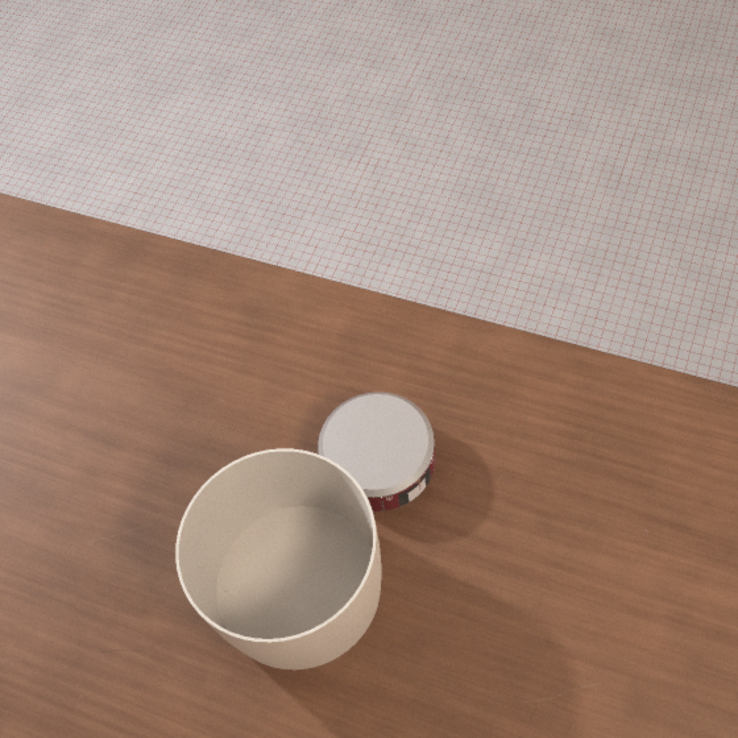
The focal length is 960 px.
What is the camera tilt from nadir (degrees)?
31°

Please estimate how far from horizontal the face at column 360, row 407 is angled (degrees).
0°

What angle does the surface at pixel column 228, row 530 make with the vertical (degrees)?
5°

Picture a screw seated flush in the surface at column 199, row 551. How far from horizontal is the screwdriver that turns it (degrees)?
3°

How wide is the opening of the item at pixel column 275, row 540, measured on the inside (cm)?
12.4 centimeters

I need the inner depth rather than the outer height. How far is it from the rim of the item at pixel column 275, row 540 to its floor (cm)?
8.5 centimeters

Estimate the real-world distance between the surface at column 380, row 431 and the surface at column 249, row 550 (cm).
12.7 centimeters

